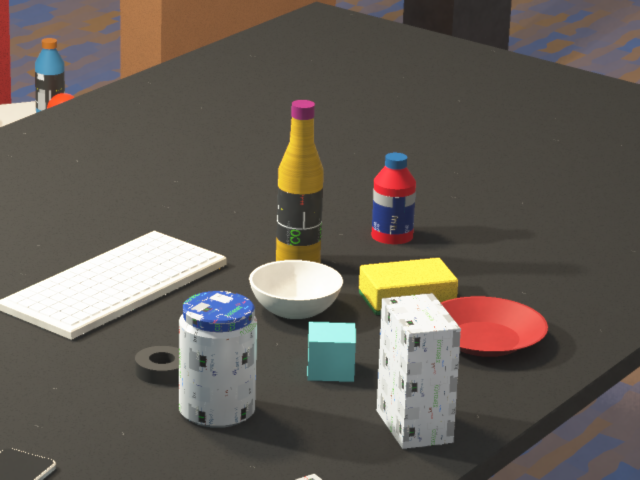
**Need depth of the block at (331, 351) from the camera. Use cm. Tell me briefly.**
I'd estimate 272 cm.

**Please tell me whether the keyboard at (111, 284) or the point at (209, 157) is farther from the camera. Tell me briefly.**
The point at (209, 157) is deeper.

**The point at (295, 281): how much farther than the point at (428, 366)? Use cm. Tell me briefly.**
by 40 cm

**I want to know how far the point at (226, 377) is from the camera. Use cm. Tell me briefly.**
Its depth is about 258 cm.

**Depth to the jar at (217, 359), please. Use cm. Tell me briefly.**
The camera is 257 cm from the jar at (217, 359).

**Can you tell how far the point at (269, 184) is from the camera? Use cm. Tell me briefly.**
Close to 329 cm.

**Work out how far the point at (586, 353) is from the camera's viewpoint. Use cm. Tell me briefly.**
The camera is 282 cm from the point at (586, 353).

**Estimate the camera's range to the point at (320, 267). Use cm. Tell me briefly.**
294 cm.

